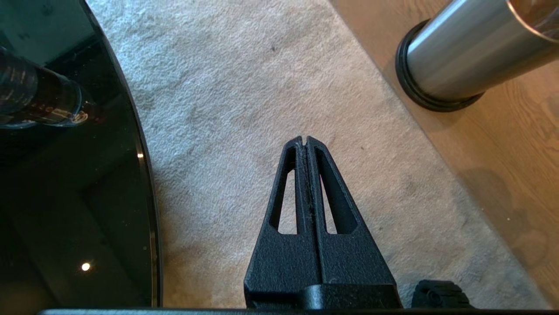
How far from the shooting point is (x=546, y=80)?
2.238 feet

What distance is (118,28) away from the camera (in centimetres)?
67.9

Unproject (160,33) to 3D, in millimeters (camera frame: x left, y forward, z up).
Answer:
(285, 678, 310)

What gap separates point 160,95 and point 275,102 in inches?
10.65

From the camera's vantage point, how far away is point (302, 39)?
0.681 m

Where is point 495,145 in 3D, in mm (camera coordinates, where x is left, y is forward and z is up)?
(-512, 668, 44)

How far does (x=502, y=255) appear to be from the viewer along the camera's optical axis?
2.115ft

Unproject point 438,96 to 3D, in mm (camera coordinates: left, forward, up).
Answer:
(-360, 639, 152)

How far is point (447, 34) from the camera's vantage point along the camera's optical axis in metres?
0.508

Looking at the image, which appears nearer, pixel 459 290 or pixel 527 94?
pixel 459 290

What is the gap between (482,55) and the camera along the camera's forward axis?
0.462 metres

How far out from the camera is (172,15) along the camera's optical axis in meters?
0.683

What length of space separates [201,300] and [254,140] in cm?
37.5

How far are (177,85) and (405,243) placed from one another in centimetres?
63.9

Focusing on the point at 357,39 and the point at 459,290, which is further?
the point at 357,39

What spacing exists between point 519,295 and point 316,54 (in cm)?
71.9

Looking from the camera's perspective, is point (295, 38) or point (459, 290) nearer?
point (459, 290)

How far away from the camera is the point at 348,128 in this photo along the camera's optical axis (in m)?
0.664

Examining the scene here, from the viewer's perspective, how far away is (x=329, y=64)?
0.677 m

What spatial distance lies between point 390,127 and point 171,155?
20.09 inches

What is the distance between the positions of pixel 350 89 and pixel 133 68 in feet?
1.687
